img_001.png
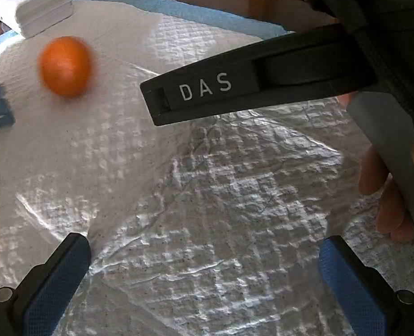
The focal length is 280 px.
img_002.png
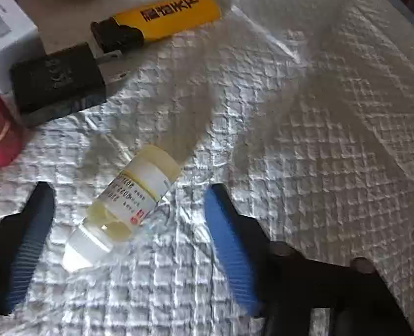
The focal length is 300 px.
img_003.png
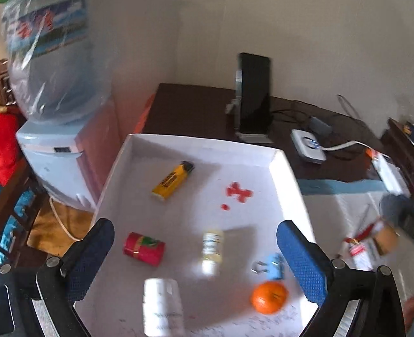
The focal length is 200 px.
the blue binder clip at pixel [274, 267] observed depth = 20.7 cm
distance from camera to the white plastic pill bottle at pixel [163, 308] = 13.7 cm
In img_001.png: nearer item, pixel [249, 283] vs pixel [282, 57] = Pixel [282, 57]
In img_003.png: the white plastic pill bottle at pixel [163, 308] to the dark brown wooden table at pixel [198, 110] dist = 39.7 cm
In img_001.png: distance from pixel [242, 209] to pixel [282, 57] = 7.1 cm
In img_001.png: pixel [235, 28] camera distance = 21.8 cm
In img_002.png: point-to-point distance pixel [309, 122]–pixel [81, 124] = 12.4 cm
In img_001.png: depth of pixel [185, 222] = 11.6 cm
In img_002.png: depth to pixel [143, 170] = 12.0 cm
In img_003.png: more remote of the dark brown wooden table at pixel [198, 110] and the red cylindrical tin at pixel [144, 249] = The dark brown wooden table
